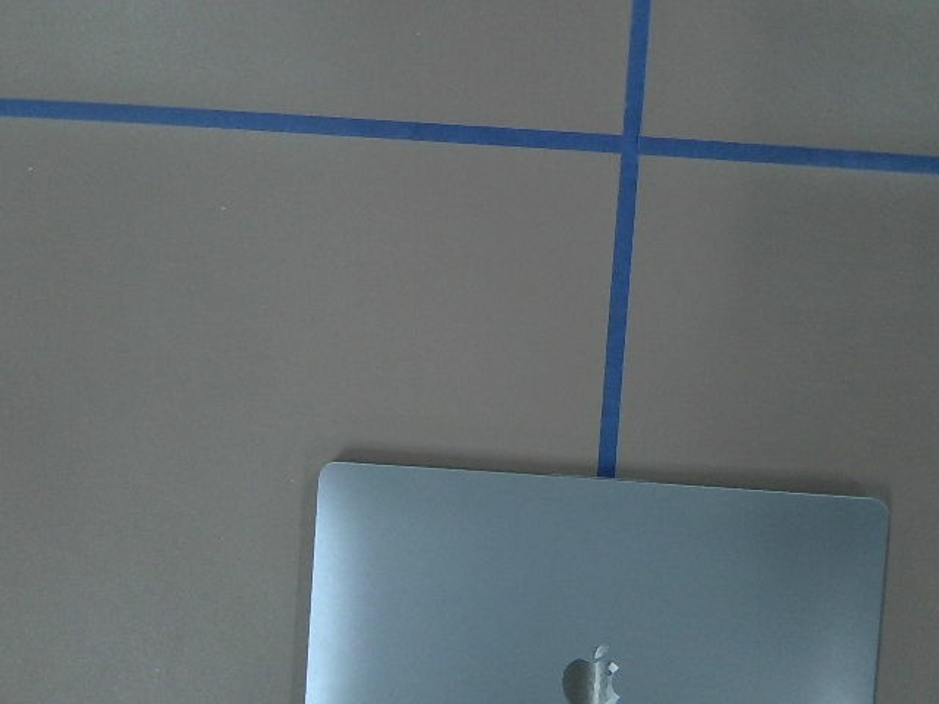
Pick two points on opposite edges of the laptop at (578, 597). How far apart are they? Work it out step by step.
Real size ≈ 30.5 cm
Edges: (313, 582), (879, 615)
Size in pixels = √((879 − 313)² + (615 − 582)²) = 567 px
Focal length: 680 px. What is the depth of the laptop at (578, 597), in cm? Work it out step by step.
Depth = focal length × real size ÷ size in pixels = 680 × 30.5 ÷ 567 = 36.6 cm
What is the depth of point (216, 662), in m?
0.384
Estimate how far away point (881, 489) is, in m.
0.373
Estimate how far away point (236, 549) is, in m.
0.383
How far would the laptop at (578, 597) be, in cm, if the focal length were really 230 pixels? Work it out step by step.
Depth = focal length × real size ÷ size in pixels = 230 × 30.5 ÷ 567 = 12.4 cm
